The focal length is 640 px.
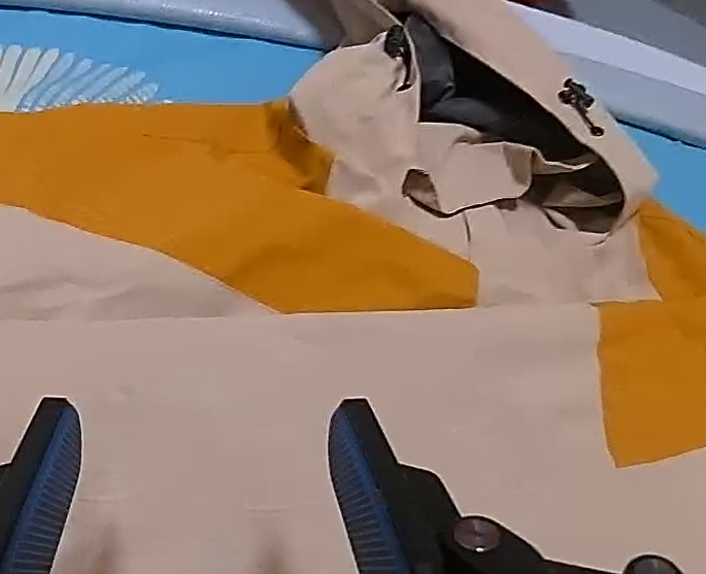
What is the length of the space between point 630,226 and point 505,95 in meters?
0.118

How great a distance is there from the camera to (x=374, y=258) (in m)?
0.302

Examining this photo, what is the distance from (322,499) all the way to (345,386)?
5.2 cm

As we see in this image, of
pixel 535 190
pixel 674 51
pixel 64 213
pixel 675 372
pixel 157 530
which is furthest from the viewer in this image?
pixel 674 51

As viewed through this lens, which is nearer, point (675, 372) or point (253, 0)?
point (675, 372)

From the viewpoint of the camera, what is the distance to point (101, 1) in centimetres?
41.6

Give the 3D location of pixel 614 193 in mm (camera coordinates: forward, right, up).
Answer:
(365, 163, 54)

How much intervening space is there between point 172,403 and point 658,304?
28.8 cm

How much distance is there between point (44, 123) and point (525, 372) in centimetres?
28.3

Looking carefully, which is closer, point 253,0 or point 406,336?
point 406,336

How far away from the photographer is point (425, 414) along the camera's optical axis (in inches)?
10.93

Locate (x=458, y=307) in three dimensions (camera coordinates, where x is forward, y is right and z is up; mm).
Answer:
(312, 52, -10)

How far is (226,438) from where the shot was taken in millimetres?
244

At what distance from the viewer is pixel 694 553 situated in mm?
280

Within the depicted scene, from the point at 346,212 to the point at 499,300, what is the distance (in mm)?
92

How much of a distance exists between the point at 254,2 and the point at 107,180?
24.5cm

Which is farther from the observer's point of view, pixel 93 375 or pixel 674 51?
pixel 674 51

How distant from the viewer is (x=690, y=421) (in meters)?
0.313

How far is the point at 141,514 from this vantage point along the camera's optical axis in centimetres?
21.6

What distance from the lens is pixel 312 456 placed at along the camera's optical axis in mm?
254

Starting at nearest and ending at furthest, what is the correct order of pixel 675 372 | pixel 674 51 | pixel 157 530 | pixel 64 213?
pixel 157 530 < pixel 64 213 < pixel 675 372 < pixel 674 51

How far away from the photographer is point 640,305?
351 millimetres

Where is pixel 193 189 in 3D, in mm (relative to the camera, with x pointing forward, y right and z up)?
(290, -75, 46)
